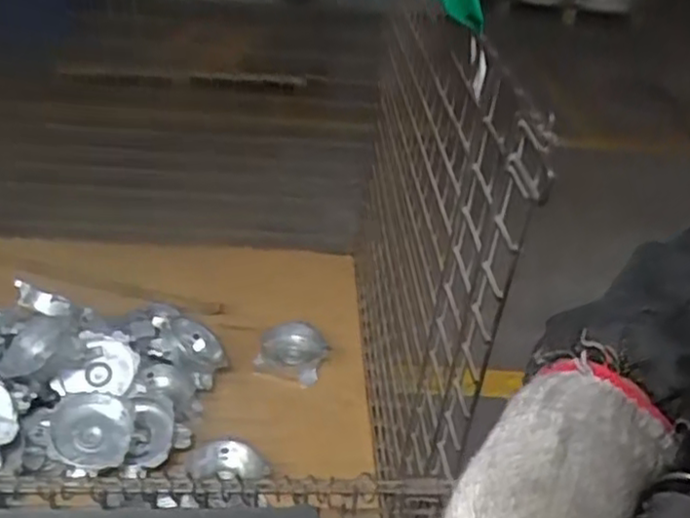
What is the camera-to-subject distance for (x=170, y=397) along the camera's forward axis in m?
1.222

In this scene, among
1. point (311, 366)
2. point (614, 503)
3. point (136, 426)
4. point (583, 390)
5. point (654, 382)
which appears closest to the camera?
point (614, 503)

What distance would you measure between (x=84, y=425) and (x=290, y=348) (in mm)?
431

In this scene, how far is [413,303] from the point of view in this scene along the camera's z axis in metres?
0.981

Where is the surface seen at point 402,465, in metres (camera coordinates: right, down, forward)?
(0.082, 0.298, 0.995)

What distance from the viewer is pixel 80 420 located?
3.671 feet

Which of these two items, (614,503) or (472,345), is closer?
(614,503)

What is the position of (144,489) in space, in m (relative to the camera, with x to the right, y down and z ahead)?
(-0.205, 0.236, 0.707)

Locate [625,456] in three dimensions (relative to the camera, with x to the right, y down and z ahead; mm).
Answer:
(91, 64, 223)

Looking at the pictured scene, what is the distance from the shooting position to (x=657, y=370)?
0.276 metres

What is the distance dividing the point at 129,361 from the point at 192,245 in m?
0.651

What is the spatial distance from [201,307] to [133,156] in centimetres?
37.0

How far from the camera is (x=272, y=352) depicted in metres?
1.395

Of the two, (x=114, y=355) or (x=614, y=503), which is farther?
(x=114, y=355)

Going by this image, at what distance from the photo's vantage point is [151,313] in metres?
1.419

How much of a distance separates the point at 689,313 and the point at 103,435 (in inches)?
39.70

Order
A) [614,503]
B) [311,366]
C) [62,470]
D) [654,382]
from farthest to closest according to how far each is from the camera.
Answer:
1. [311,366]
2. [62,470]
3. [654,382]
4. [614,503]

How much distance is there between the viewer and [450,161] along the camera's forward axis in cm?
80.1

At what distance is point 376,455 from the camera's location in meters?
1.233

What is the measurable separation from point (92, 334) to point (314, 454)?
0.458m

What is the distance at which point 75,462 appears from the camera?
105.9 cm

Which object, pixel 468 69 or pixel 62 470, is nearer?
pixel 468 69

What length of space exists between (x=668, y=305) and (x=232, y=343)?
1223 millimetres
